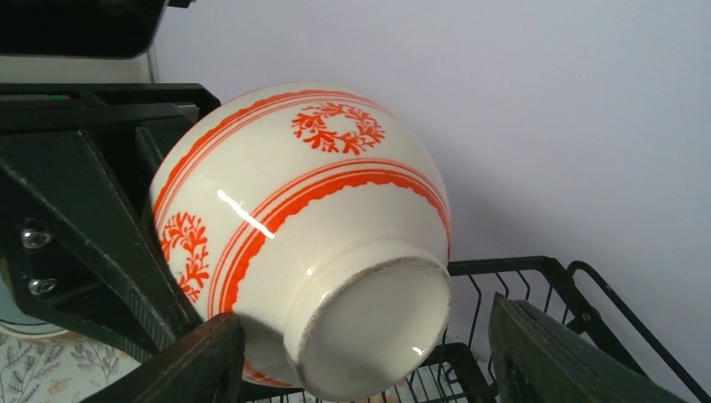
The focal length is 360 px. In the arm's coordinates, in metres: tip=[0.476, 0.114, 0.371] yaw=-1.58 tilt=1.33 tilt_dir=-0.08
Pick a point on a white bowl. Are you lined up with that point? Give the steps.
White bowl: at (299, 197)
Going straight down, the gripper lands at: (364, 332)
Error right in the picture ≈ -0.024 m
Error up in the picture ≈ 0.016 m
Picture right, in the arm's axes = (cos(yaw), sin(yaw)) = (cos(-1.58), sin(-1.58)) = (-0.009, -1.000)
Picture up, in the arm's axes = (-sin(yaw), cos(yaw)) = (1.000, -0.009)
Move = error right × picture right + error up × picture up = -0.024 × (-0.009, -1.000) + 0.016 × (1.000, -0.009) = (0.016, 0.024) m
New position = tip + move = (0.476, 0.114) + (0.016, 0.024) = (0.492, 0.138) m
Distance to move = √(0.016² + 0.024²) = 0.029 m
Lined up (within 0.02 m)? 0.029 ≥ 0.02, so no
